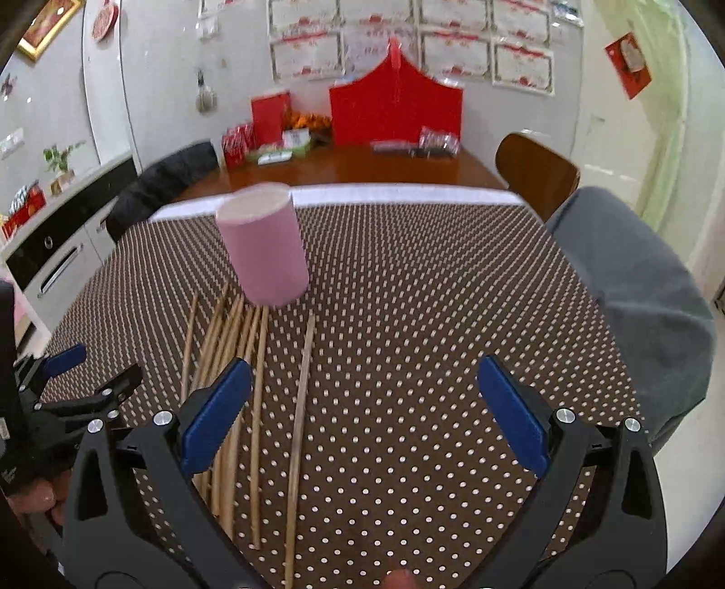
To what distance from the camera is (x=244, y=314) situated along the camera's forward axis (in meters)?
0.282

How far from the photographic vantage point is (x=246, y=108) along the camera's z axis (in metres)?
0.883

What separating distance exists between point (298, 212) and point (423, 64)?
30.89 inches

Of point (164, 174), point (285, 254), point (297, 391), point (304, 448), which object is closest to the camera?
point (304, 448)

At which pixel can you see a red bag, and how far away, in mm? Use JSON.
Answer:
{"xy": [394, 109], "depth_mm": 715}

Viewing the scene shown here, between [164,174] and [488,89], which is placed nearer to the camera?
[164,174]

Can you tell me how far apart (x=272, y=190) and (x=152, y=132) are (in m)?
1.264

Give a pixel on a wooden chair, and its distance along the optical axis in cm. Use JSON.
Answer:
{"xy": [535, 177], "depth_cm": 64.6}

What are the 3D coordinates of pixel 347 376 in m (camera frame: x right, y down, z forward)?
(-0.014, 0.082, 0.227)

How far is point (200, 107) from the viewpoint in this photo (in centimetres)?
85.6

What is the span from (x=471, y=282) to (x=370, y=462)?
8.62 inches

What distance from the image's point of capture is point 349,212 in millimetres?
440

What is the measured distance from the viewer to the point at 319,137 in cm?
84.8

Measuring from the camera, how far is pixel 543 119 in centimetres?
81.7

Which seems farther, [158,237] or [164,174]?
[164,174]

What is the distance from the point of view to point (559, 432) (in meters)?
0.057

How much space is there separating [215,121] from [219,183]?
54.9 cm

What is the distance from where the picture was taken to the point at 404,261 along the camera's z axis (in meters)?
0.337

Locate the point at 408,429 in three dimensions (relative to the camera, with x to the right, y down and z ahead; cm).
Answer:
(3.3, 11.2, 18.6)

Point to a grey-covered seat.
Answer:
(635,290)
